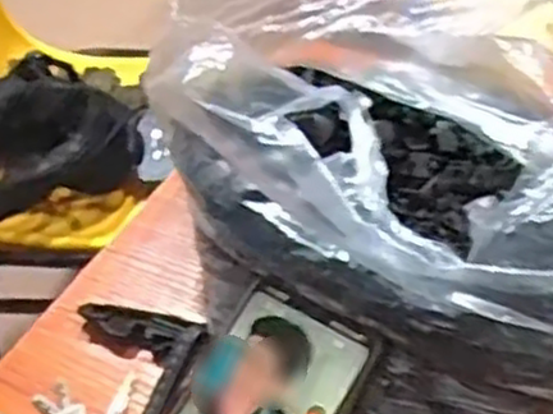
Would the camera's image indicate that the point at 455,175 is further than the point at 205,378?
Yes

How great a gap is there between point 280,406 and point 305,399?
0.01 metres

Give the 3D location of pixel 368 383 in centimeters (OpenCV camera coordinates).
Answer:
(4.5, 8.7, 44.4)

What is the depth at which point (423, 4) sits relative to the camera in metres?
0.56

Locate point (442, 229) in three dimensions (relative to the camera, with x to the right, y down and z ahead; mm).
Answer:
(90, 12, 489)

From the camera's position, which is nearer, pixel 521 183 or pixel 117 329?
pixel 521 183

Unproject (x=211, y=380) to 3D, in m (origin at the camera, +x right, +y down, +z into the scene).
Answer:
(-0.032, 0.087, 0.459)

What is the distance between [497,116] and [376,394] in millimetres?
179

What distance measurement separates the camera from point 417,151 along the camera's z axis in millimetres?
538

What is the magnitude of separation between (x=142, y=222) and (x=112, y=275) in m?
0.04

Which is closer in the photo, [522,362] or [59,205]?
[522,362]

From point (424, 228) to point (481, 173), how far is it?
0.06 metres

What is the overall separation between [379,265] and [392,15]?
202 millimetres

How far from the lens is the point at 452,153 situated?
541 mm

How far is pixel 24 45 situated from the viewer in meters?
1.25

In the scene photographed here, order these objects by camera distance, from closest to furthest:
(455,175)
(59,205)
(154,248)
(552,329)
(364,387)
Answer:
(552,329) → (364,387) → (455,175) → (154,248) → (59,205)

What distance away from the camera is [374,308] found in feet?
1.42

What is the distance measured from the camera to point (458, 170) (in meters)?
0.53

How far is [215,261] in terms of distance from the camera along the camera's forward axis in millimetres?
503

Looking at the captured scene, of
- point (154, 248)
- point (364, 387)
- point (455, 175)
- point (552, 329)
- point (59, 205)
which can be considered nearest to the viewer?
point (552, 329)

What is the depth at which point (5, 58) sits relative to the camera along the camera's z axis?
121.8cm

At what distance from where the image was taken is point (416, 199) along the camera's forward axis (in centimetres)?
51.6

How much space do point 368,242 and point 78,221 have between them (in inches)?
28.27
